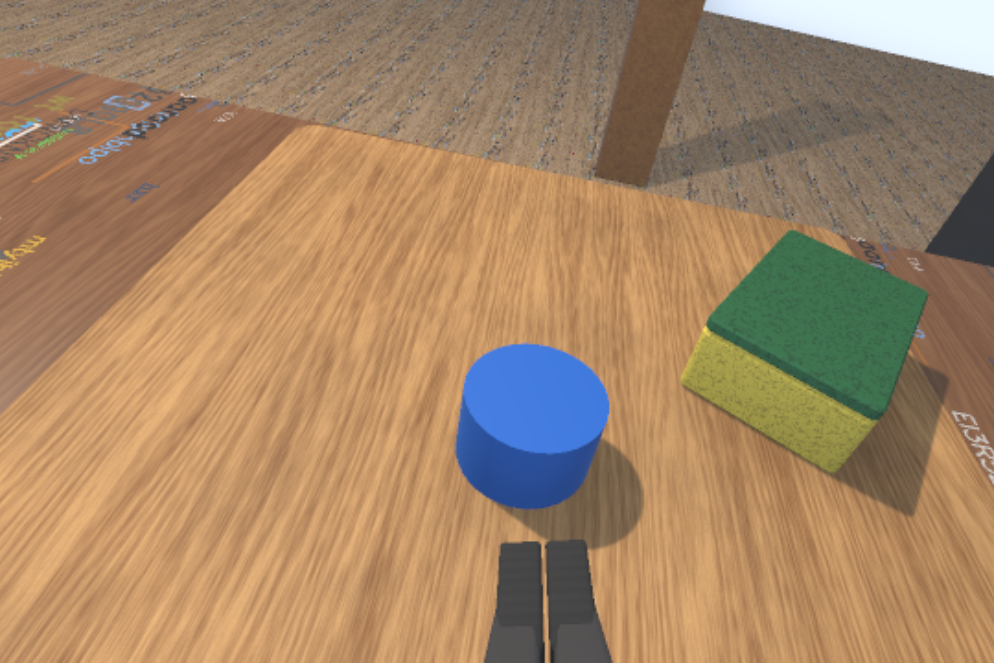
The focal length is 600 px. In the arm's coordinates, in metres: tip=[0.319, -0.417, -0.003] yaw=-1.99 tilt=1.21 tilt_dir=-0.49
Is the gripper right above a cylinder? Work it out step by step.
Cylinder: pixel (529, 424)
Spot straight below the gripper: (505, 660)
Gap right in the picture ≈ 0.002 m
Gap up in the picture ≈ 0.059 m
Picture right, in the arm's axes = (cos(yaw), sin(yaw)) = (cos(-1.99), sin(-1.99)) = (-0.407, -0.913)
Picture up, in the arm's axes = (-sin(yaw), cos(yaw)) = (0.913, -0.407)
Move = gap right × picture right + gap up × picture up = 0.002 × (-0.407, -0.913) + 0.059 × (0.913, -0.407) = (0.053, -0.026) m
Goal = tip + move = (0.319, -0.417) + (0.053, -0.026) = (0.372, -0.443) m
Distance to move = √(0.053² + (-0.026)²) = 0.059 m
Lined up (within 0.02 m)? 0.059 ≥ 0.02, so no
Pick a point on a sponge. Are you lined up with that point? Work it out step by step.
Sponge: pixel (809, 348)
Spot straight below the gripper: (505, 660)
Gap right in the picture ≈ 0.111 m
Gap up in the picture ≈ 0.103 m
Picture right, in the arm's axes = (cos(yaw), sin(yaw)) = (cos(-1.99), sin(-1.99)) = (-0.407, -0.913)
Picture up, in the arm's axes = (-sin(yaw), cos(yaw)) = (0.913, -0.407)
Move = gap right × picture right + gap up × picture up = 0.111 × (-0.407, -0.913) + 0.103 × (0.913, -0.407) = (0.049, -0.143) m
Goal = tip + move = (0.319, -0.417) + (0.049, -0.143) = (0.368, -0.560) m
Distance to move = √(0.049² + (-0.143)²) = 0.151 m
Lined up (within 0.02 m)? 0.151 ≥ 0.02, so no
